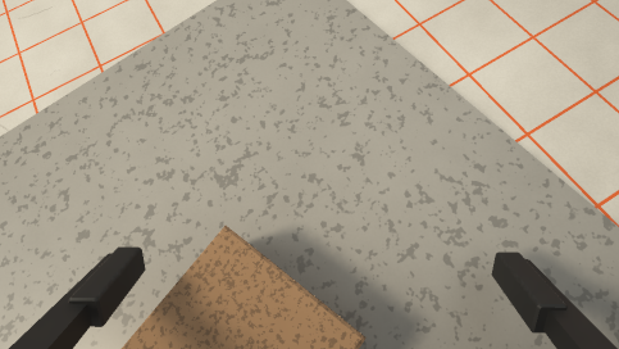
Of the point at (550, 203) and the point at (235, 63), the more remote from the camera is the point at (235, 63).
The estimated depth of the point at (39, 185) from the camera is 146 mm.
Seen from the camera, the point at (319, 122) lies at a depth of 141 mm.
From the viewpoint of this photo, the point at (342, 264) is 119 mm away.
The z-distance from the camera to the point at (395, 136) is 134 mm.
